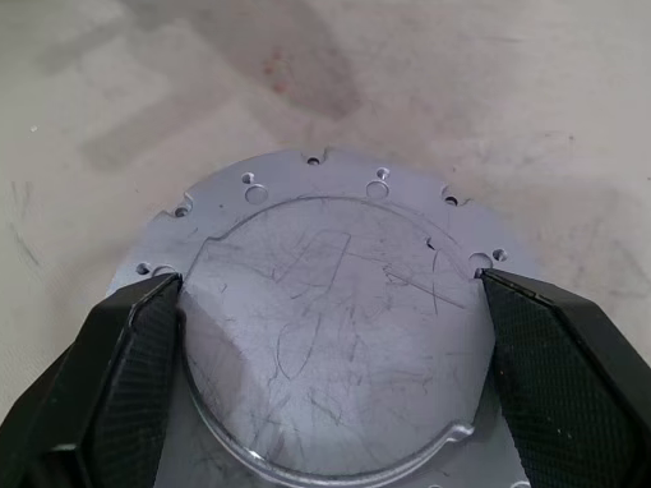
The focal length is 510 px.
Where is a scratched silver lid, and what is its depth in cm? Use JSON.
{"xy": [338, 337], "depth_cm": 9.4}
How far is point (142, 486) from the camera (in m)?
0.074
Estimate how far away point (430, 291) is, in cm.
9.9
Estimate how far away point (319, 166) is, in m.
0.116
